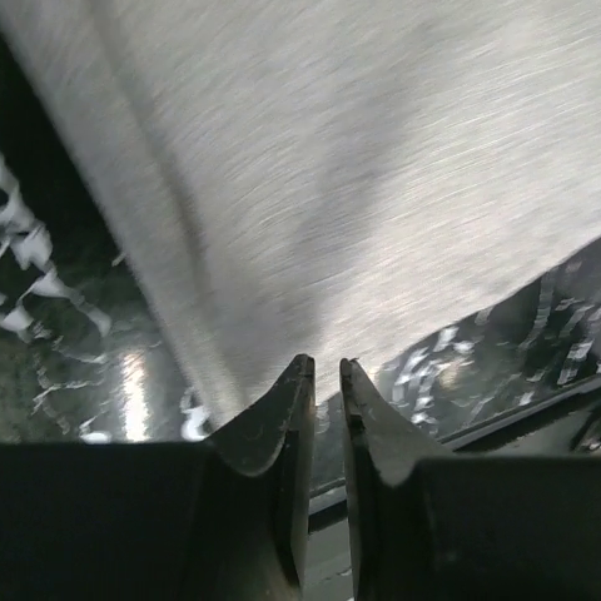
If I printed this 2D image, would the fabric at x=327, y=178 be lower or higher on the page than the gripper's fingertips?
higher
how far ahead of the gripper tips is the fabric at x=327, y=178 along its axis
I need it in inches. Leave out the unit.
1.6
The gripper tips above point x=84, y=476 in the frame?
yes
